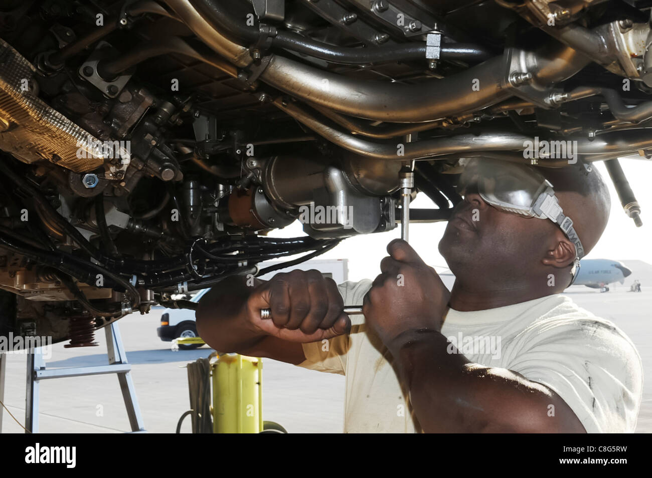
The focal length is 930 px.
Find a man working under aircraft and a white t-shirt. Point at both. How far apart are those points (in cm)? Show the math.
Man working under aircraft: pixel (480, 303), depth: about 127.0 cm
White t-shirt: pixel (500, 344), depth: about 118.7 cm
Gap in the image plane: about 4.9 cm
Depth gap = 127.0 - 118.7 = 8.3 cm
Straight-line distance = sqrt(gap in the image plane^2 + depth gap^2) = sqrt(4.9^2 + 8.3^2) = 9.6 cm
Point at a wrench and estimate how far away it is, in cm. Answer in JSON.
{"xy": [404, 225], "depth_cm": 114.3}
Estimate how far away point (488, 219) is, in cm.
124.8
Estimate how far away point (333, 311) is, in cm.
112.2
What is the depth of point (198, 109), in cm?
132.6
